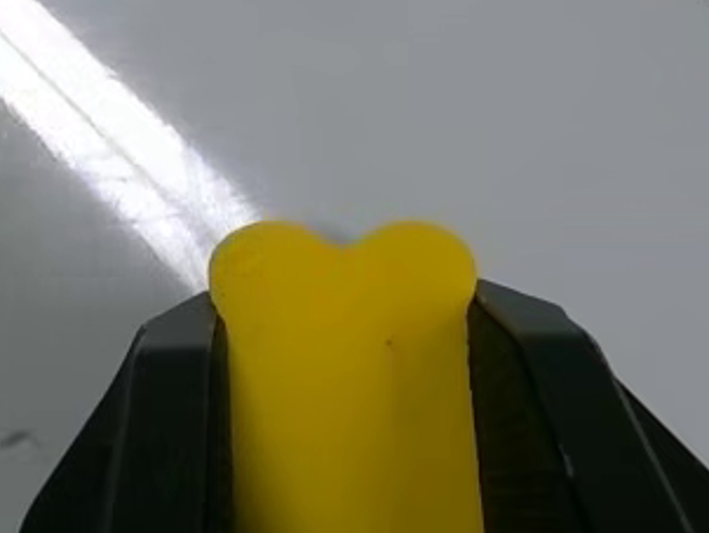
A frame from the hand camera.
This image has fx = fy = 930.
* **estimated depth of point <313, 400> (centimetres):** 9.1
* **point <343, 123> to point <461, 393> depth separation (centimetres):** 3.6
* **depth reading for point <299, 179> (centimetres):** 12.5
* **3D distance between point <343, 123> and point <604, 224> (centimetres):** 3.8
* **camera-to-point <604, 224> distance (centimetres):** 12.9
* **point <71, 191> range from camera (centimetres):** 12.0
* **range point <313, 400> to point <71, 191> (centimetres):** 5.0
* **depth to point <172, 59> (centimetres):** 12.6
